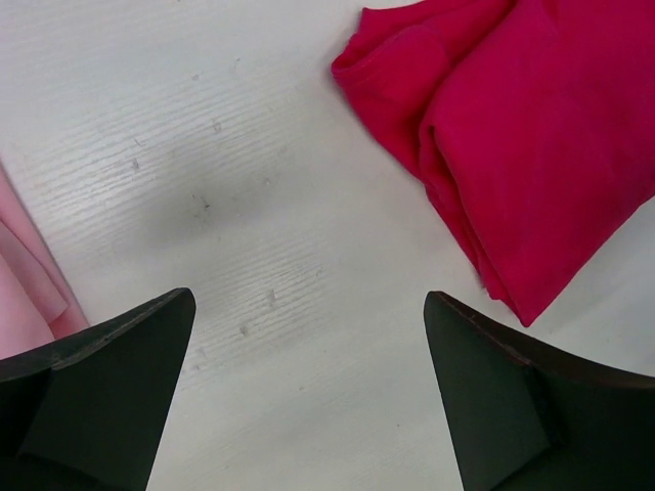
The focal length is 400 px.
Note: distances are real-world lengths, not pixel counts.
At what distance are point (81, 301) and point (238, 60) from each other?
0.551 ft

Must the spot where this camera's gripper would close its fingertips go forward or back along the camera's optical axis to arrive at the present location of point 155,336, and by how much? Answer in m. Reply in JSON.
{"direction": "back", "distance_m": 0.030}

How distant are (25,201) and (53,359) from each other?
17.3cm

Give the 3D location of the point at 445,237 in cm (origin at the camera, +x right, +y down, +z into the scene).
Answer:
(9.3, -1.1, 30.2)

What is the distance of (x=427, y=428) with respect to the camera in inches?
13.07

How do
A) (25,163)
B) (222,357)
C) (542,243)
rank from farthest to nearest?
(542,243), (222,357), (25,163)

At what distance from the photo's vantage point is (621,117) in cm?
29.5

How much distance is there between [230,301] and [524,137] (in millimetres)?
226

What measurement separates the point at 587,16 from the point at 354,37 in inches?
6.53

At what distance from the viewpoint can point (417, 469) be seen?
33.8 cm

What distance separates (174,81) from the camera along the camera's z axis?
22.4cm

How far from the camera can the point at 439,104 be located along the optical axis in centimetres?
22.7

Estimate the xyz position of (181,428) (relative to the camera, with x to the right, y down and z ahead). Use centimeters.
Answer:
(-9.4, 11.8, 26.6)

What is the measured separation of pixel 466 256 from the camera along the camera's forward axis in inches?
12.24

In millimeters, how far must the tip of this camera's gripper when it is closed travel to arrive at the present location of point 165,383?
56

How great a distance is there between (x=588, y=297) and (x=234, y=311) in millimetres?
319

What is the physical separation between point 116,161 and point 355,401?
0.23 metres

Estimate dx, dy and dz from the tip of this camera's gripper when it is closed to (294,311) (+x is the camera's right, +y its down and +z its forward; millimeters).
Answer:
(-14, 24, 125)

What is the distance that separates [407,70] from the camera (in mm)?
235

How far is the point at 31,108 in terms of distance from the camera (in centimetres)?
20.6

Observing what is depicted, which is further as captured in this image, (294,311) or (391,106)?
(294,311)

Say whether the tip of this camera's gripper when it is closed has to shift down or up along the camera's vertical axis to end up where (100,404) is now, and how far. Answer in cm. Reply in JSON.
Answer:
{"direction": "down", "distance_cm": 1.8}

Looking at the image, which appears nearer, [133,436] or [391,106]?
[133,436]

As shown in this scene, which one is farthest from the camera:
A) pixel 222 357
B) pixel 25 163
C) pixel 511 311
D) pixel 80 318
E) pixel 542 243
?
pixel 511 311

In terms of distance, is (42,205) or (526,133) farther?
(526,133)

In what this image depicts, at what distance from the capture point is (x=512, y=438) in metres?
0.08

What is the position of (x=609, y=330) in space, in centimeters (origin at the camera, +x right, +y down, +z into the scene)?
(27.7, 7.6, 38.1)
